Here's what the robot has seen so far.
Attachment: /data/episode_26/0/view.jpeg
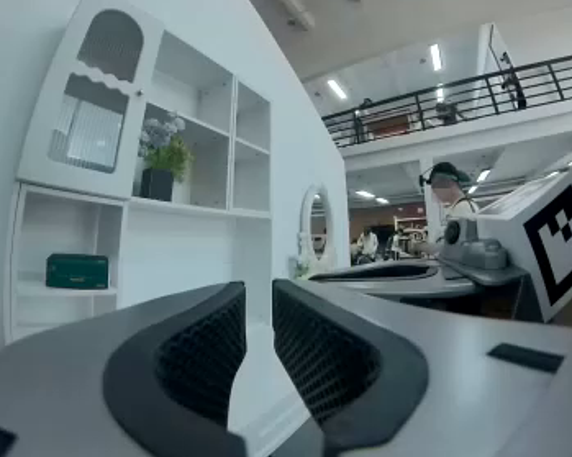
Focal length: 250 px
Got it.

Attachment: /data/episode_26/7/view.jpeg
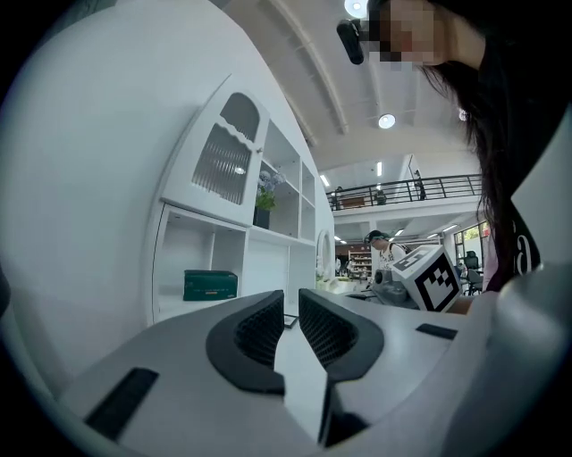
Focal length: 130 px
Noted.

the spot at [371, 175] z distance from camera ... 19.0 feet.
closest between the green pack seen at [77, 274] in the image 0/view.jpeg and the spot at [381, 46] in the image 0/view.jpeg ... The green pack seen at [77, 274] in the image 0/view.jpeg.
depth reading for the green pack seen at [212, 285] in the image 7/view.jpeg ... 1.1 feet.
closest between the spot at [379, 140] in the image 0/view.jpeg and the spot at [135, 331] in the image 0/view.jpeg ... The spot at [135, 331] in the image 0/view.jpeg.
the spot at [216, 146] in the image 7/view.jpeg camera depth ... 1.2 feet.
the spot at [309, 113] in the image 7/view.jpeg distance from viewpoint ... 13.6 feet.
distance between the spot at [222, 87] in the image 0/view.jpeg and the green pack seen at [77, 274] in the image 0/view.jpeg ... 3.1 feet.
